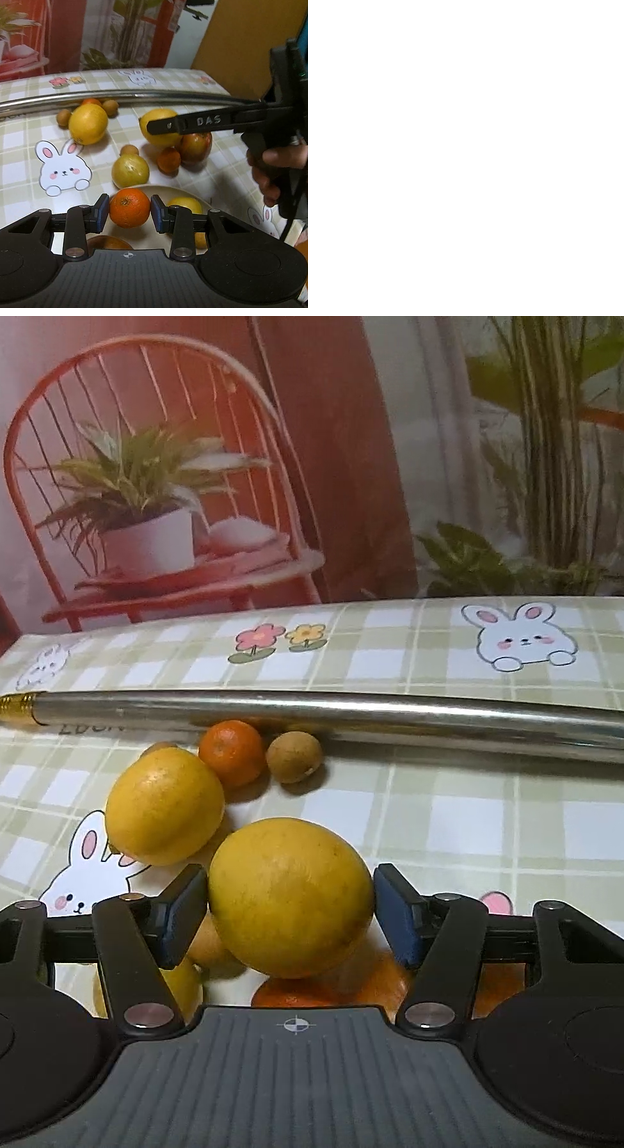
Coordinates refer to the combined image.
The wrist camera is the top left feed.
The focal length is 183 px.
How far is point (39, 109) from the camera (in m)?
0.28
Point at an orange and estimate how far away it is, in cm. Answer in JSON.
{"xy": [129, 211], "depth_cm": 12.7}
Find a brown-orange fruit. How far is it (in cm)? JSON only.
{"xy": [109, 242], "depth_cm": 13.4}
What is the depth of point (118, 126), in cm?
30.9
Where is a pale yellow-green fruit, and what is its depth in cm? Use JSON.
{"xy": [130, 170], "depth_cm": 21.3}
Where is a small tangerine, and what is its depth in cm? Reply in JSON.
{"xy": [169, 160], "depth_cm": 25.2}
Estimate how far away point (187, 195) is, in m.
0.22
